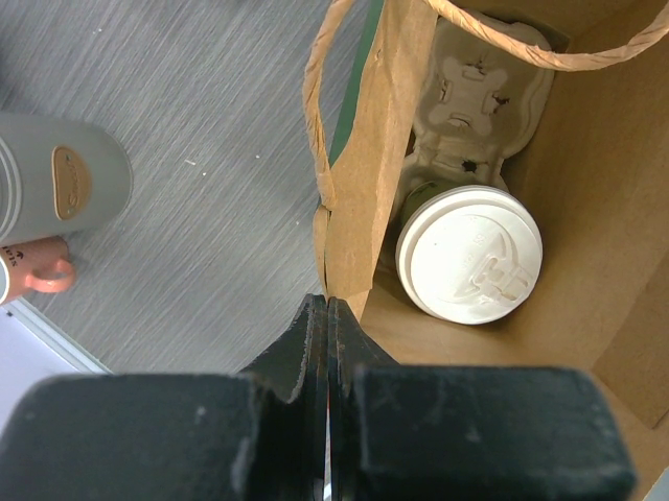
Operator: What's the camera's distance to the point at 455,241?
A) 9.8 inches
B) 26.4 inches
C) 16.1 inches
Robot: A
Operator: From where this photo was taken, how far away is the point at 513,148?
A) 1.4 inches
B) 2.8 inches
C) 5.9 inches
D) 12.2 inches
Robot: D
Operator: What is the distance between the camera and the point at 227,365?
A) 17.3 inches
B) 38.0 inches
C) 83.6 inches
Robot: A
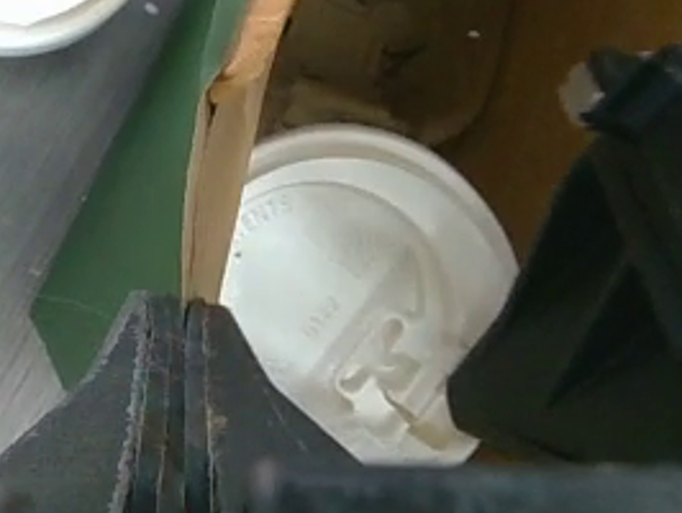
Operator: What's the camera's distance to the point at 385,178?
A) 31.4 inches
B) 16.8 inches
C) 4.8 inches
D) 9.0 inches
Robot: D
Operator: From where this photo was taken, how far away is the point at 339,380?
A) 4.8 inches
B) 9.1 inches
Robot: B
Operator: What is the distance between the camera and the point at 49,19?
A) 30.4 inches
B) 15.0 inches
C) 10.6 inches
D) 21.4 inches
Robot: C
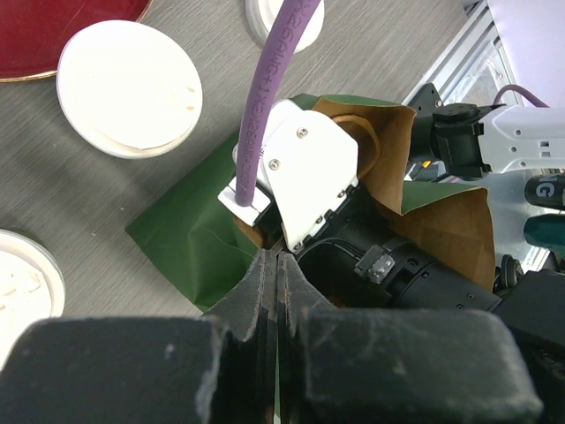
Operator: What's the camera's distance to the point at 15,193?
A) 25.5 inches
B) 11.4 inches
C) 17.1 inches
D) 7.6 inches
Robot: B
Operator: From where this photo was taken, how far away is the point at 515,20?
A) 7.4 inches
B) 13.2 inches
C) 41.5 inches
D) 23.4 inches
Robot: D
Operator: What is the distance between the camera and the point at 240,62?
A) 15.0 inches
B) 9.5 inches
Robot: A
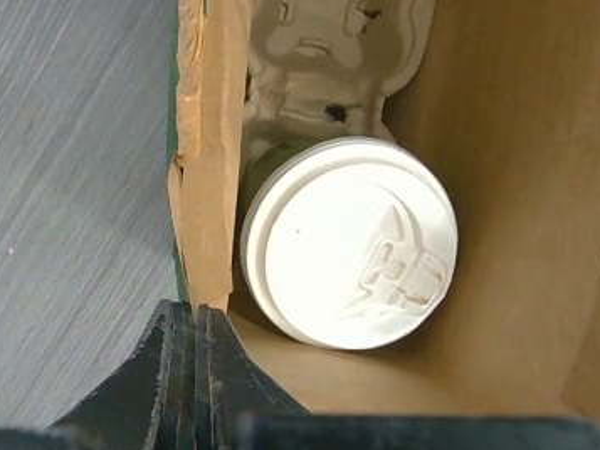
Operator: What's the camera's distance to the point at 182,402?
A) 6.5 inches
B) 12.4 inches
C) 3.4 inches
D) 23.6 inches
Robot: C
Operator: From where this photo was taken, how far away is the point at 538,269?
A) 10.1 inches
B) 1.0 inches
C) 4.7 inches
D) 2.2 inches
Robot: A
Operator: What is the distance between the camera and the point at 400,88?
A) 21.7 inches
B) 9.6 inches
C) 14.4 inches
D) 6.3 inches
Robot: C
